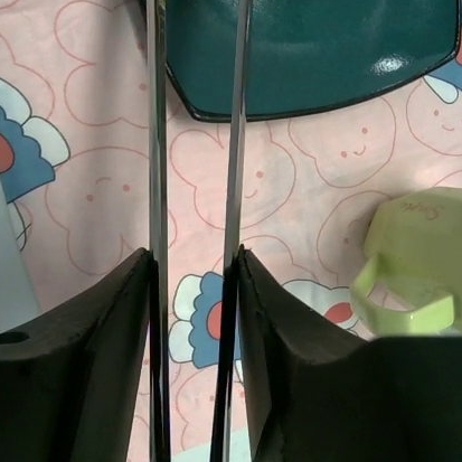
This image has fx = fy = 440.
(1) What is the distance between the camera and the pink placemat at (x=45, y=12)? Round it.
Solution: 0.22 metres from the camera.
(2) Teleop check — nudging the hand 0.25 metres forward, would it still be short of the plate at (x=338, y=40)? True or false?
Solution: False.
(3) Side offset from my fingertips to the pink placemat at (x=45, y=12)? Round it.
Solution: Just about 0.08 metres to the left.
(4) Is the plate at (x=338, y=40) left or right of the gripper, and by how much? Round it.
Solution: Should be 0.07 metres to the right.
